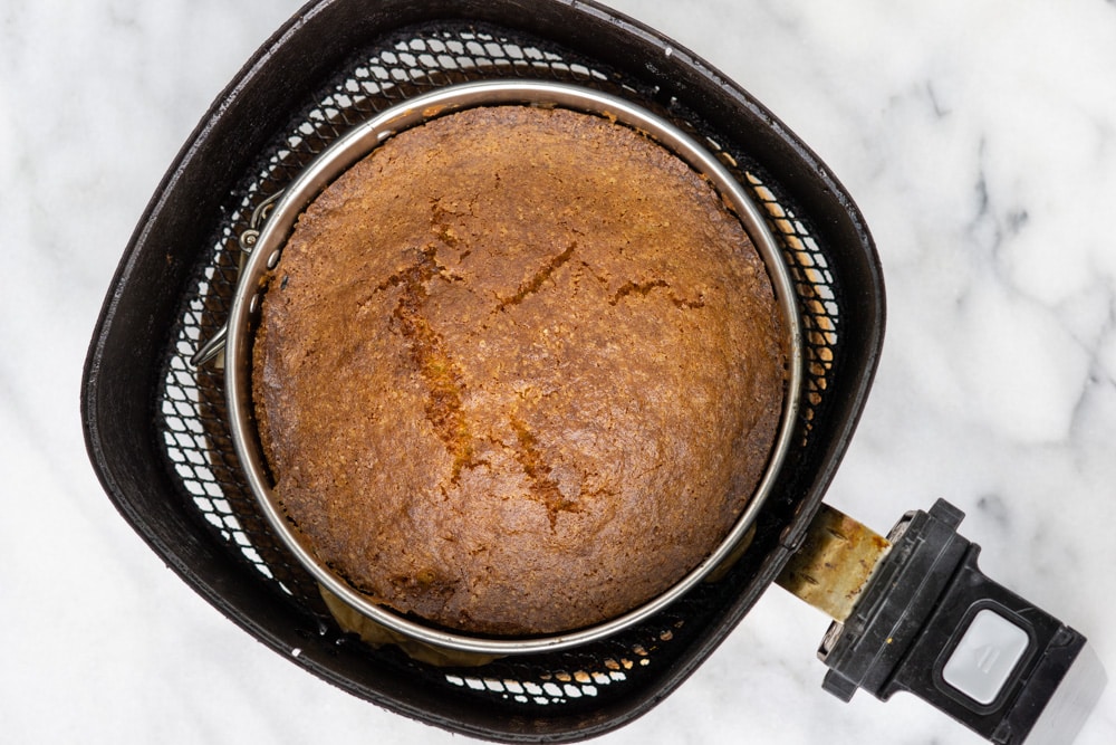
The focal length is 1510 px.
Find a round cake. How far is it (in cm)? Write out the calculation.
Position in the image: (516, 373)
Edge pixels: (297, 529), (734, 217)
Size in the image = √((734 - 297)² + (529 - 217)²) = 537 px
Real size ≈ 16.7 cm
Depth = focal length · real size / size in the image = 1510 · 16.7 / 537 = 47.0 cm
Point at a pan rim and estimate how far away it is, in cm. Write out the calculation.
Position in the image: (364, 146)
Edge pixels: (266, 513), (725, 169)
Size in the image = √((725 - 266)² + (513 - 169)²) = 574 px
Real size ≈ 18.4 cm
Depth = focal length · real size / size in the image = 1510 · 18.4 / 574 = 48.4 cm
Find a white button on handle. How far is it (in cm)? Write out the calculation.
Position in the image: (985, 657)
Edge pixels: (963, 693), (1008, 620)
Size in the image = √((1008 - 963)² + (693 - 620)²) = 86 px
Real size ≈ 2.7 cm
Depth = focal length · real size / size in the image = 1510 · 2.7 / 86 = 47.4 cm
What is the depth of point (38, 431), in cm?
60.6
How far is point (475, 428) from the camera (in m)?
0.457
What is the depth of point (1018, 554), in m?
0.601
